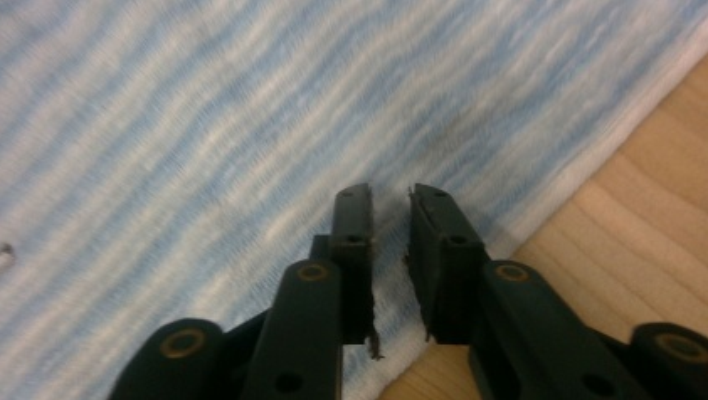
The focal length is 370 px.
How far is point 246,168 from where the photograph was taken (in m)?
0.126

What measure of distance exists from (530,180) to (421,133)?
3.8 cm

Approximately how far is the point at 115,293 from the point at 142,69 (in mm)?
82

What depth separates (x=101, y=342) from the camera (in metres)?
0.125

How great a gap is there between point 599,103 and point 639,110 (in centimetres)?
1.2

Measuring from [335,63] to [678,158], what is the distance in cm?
11.3

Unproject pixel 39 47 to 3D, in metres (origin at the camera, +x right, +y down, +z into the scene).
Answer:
(-0.123, -0.059, 0.142)

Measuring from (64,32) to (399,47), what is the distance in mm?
130

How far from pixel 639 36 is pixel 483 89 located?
2.05 inches

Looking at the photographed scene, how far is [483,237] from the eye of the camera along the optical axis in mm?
115

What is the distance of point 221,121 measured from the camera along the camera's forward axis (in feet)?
0.424

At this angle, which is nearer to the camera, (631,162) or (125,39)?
(631,162)

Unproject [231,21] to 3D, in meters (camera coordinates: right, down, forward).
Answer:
(-0.045, -0.066, 0.134)

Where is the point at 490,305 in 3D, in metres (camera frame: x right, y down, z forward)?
(0.025, 0.019, 0.067)

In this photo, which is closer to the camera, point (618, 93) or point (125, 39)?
point (618, 93)

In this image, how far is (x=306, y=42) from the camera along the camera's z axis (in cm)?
12.9

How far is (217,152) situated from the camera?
128mm

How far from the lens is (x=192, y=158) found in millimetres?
129

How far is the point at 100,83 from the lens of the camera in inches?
5.38

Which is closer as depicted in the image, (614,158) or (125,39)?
(614,158)

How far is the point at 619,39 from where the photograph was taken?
0.385 feet
